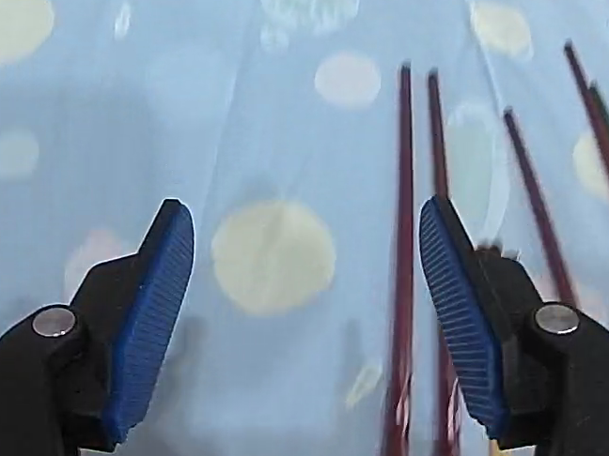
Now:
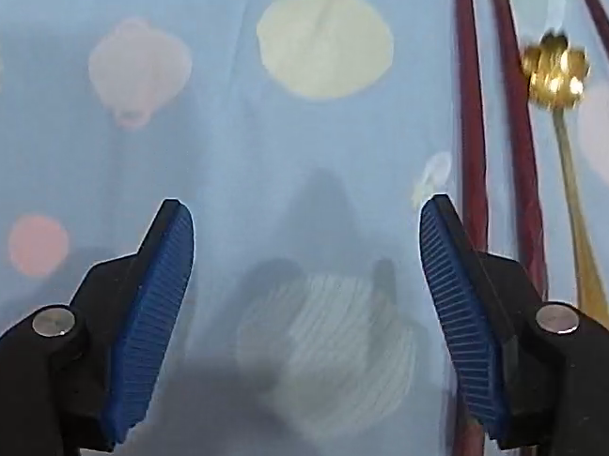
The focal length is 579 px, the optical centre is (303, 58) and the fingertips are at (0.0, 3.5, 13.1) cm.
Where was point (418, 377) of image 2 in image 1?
out of view
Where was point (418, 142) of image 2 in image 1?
[353, 350]
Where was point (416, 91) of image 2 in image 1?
[354, 303]
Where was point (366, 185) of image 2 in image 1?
[304, 388]
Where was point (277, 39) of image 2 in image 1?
[230, 255]
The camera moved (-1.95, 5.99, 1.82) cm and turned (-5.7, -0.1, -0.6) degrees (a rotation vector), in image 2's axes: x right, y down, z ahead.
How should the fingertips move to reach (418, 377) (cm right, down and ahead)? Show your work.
In image 1: out of view, so can't triangulate
Depth by eye: about 13.8 cm
Right of the camera: about 3.1 cm
Down from the camera: about 8.7 cm
Offset = (right, down, depth) - fingertips = (3.1, 8.7, 13.8) - (0.0, 3.5, 13.1) = (3.1, 5.2, 0.7) cm
If I closed now, would that point be between the fingertips? no
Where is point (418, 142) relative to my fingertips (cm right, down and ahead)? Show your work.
In image 1: (353, 350)
Lens distortion: too large to triangulate
Depth by eye: about 17.9 cm
Right of the camera = (x - centre x) * depth / focal length = (418 - 303) * 17.9 / 579 = 3.6 cm
Down from the camera = (y - centre y) * depth / focal length = (142 - 58) * 17.9 / 579 = 2.6 cm
Offset = (right, down, depth) - fingertips = (3.6, 2.6, 17.9) - (0.0, 3.5, 13.1) = (3.6, -0.9, 4.8) cm
If I closed now, would that point be between the fingertips? no
